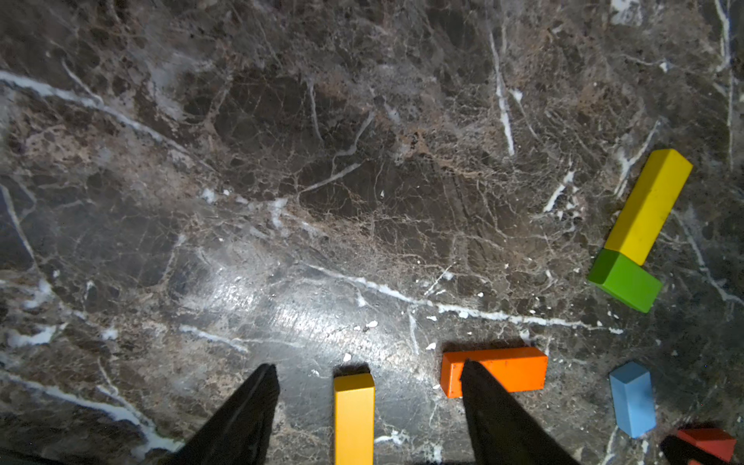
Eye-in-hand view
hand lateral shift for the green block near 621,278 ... right by 0.216 m
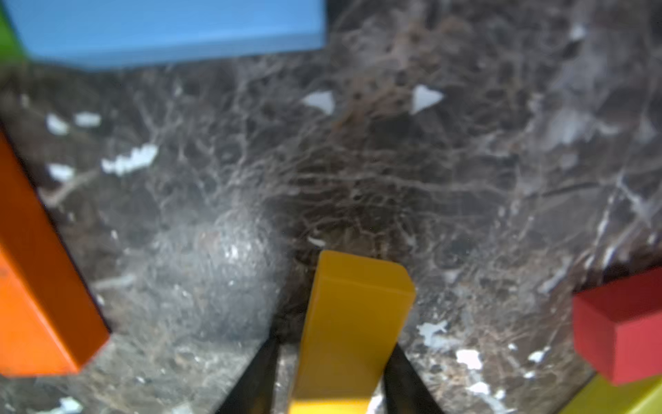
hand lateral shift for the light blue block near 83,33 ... left by 0.048 m
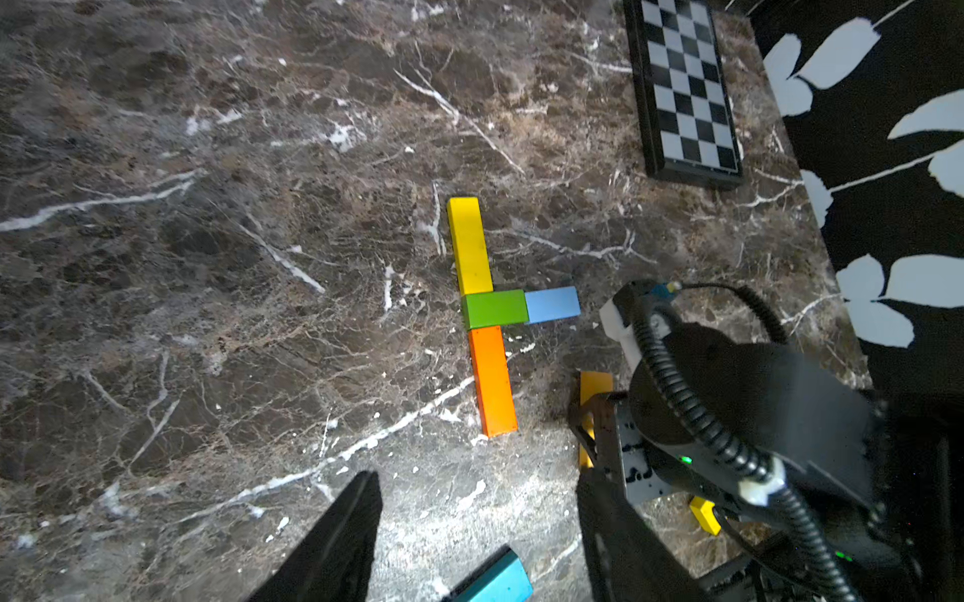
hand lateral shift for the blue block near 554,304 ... right by 0.080 m
